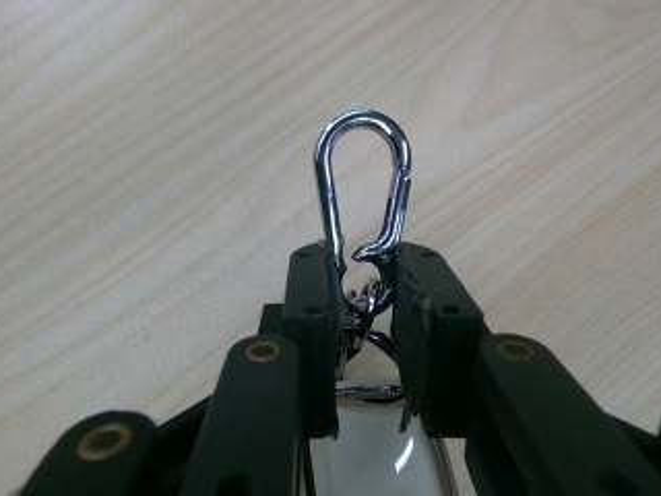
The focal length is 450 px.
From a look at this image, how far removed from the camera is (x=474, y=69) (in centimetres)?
17.2

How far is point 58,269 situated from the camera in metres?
0.15

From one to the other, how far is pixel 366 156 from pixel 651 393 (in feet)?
0.41

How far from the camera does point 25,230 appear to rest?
0.502ft

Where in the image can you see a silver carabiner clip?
[335, 176]

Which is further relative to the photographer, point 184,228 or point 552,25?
point 552,25

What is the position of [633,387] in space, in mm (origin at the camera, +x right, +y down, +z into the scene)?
(99, 46, 147)

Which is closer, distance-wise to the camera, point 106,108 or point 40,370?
point 40,370

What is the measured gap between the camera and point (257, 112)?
0.542 ft

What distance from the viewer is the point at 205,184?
15.9 centimetres

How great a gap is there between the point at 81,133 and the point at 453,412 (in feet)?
0.51

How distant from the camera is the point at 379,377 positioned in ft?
0.45

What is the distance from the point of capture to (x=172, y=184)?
0.519 ft

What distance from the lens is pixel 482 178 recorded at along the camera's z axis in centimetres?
16.2

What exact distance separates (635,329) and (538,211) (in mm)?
50

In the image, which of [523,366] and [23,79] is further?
[23,79]

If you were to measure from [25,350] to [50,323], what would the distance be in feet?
0.04

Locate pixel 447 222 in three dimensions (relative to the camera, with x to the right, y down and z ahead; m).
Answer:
(0.041, -0.009, 0.158)
